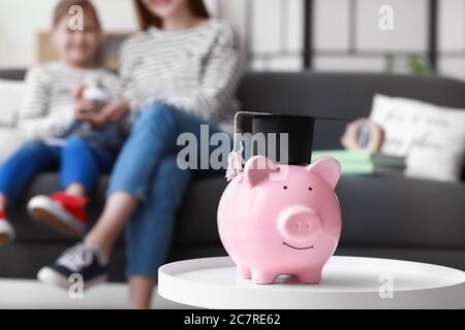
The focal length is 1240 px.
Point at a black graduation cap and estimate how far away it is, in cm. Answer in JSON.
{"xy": [274, 131], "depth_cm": 129.1}
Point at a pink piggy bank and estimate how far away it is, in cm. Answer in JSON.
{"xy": [281, 219], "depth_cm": 127.7}
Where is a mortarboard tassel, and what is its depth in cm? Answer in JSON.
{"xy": [235, 163], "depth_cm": 134.1}
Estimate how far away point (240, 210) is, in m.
1.297
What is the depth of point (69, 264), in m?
1.935
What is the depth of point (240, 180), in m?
1.320
